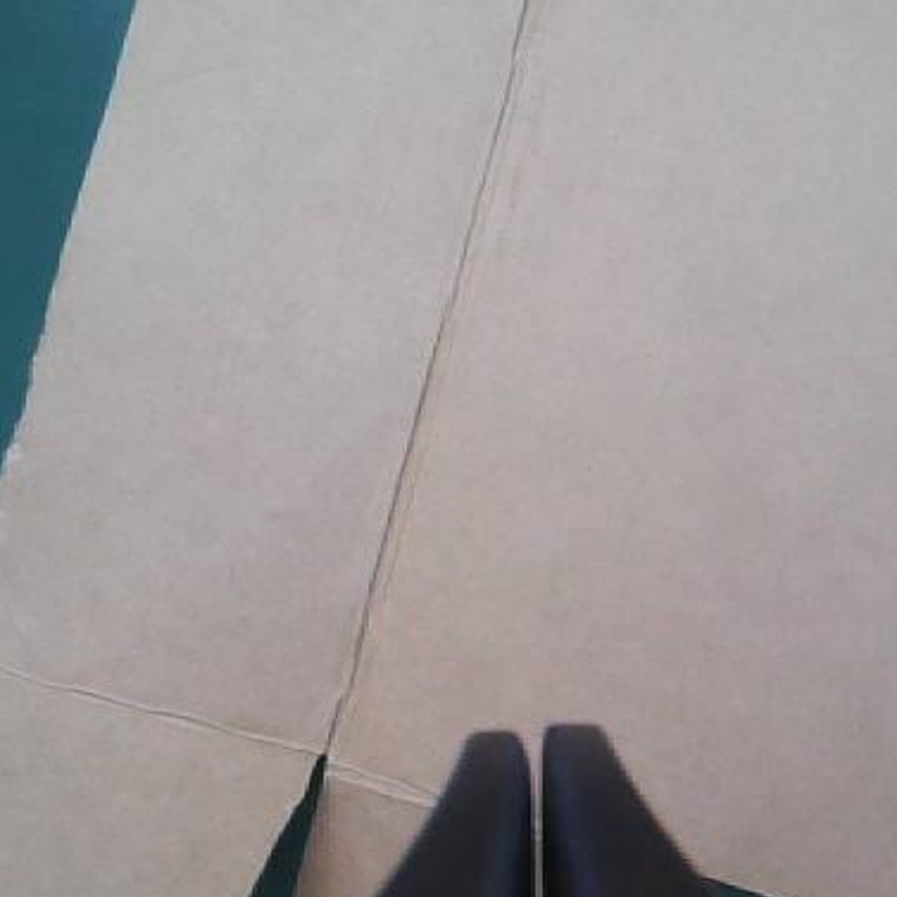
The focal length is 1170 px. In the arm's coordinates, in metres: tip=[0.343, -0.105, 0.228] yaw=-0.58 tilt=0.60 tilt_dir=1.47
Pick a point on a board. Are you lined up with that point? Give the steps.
Board: pixel (793, 422)
Spot straight below the gripper: (736, 748)
Error right in the image ≈ 0.018 m
Error up in the image ≈ 0.074 m
Image right, in the arm's axes = (cos(yaw), sin(yaw)) = (cos(-0.58), sin(-0.58)) = (0.836, -0.548)
Image up, in the arm's axes = (-sin(yaw), cos(yaw)) = (0.548, 0.836)
Move = error right * image right + error up * image up = 0.018 * (0.836, -0.548) + 0.074 * (0.548, 0.836) = (0.056, 0.052) m
Target = tip + move = (0.343, -0.105) + (0.056, 0.052) = (0.399, -0.053) m
Length of the move = sqrt(0.056^2 + 0.052^2) = 0.076 m
Lined up (within 0.02 m)? 0.076 >= 0.02, so no
